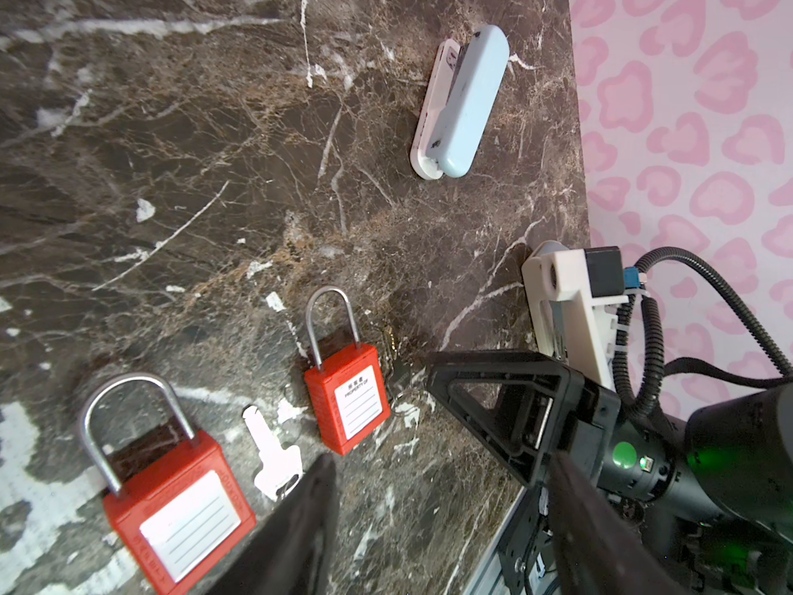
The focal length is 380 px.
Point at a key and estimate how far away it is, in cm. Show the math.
Pixel: (277, 477)
Edge pixels: (259, 454), (298, 448)
Apparent span = sqrt((298 - 259)^2 + (454 - 448)^2) = 39 px
Real span ≈ 2.0 cm
Depth = focal length * real span / apparent span = 380 * 2.0 / 39 = 19.5 cm
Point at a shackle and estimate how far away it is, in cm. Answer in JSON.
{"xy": [136, 376], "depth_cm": 14.6}
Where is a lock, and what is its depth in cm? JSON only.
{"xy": [180, 514], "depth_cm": 15.1}
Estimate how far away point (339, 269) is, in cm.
22.9
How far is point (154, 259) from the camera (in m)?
0.159
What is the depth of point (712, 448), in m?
0.205
